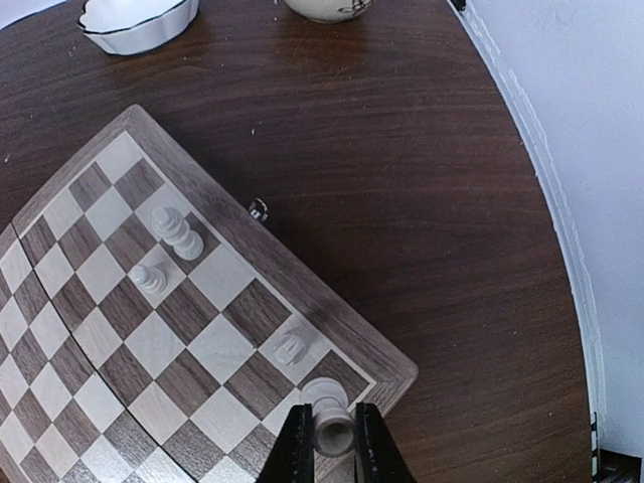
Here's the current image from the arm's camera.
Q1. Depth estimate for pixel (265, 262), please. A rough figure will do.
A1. Roughly 0.20 m

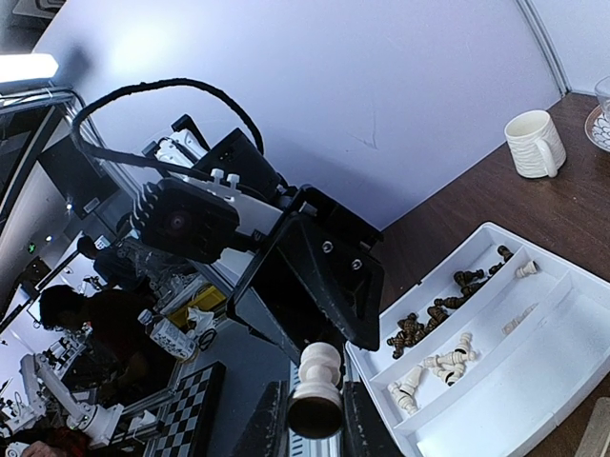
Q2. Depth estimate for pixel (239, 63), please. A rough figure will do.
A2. Roughly 0.59 m

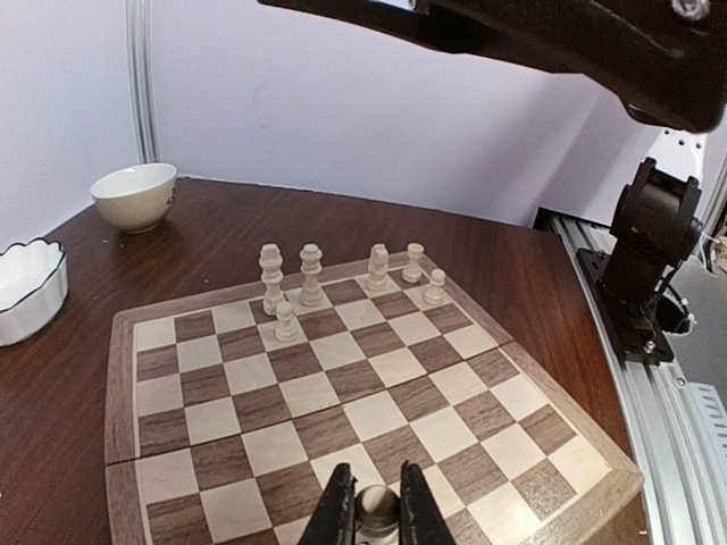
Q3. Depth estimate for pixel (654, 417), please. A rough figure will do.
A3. Roughly 0.24 m

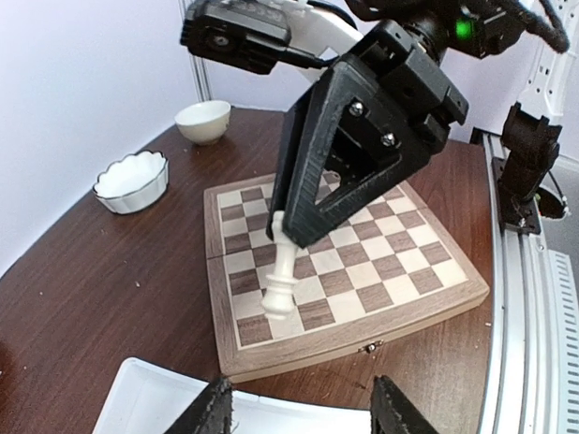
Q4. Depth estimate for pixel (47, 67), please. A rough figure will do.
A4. Roughly 0.42 m

